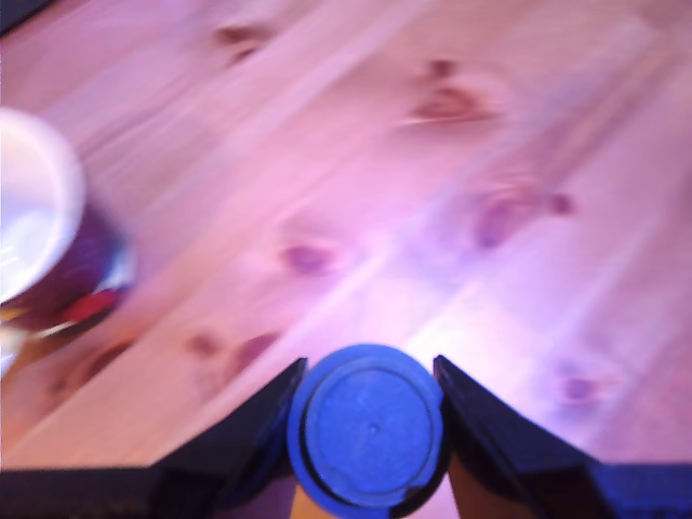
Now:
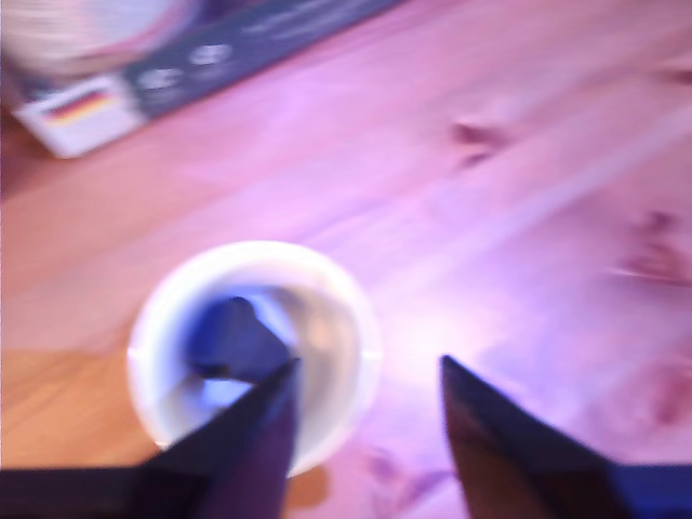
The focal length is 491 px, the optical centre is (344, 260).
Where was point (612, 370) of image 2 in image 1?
[421, 209]
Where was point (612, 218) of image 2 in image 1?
[393, 76]
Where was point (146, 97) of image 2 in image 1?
out of view
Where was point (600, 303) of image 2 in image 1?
[397, 152]
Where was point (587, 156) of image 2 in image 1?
[357, 27]
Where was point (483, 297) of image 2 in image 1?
[278, 173]
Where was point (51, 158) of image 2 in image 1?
out of view
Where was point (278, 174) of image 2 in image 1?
[48, 108]
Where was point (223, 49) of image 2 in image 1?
out of view
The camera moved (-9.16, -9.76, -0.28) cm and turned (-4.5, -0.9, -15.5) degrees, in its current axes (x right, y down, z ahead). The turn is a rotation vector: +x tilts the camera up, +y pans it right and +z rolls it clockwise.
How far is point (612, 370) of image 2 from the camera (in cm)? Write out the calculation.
Match in image 1: (421, 209)
Lens distortion: small
Without the rotation = (421, 209) rotated by (4.5, 0.9, 15.5) degrees = (446, 194)
Shift in y = 194 - 370 = -176 px
Pixels from centre = 194 - 260 = -66 px
Depth = (focal length × move down - pixels from centre × move ahead) / shift = (491 × (-9.76) - (-66) × (-0.28)) / (-176) = (-4792.16 - 18.48) / (-176) = -4810.64 / (-176) = 27.3 cm
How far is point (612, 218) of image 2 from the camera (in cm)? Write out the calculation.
Match in image 1: (393, 76)
Lens distortion: small
Without the rotation = (393, 76) rotated by (4.5, 0.9, 15.5) degrees = (457, 52)
Shift in y = 52 - 218 = -166 px
Pixels from centre = 52 - 260 = -208 px
Depth = (focal length × move down - pixels from centre × move ahead) / shift = (491 × (-9.76) - (-208) × (-0.28)) / (-166) = (-4792.16 - 58.24) / (-166) = -4850.4 / (-166) = 29.2 cm
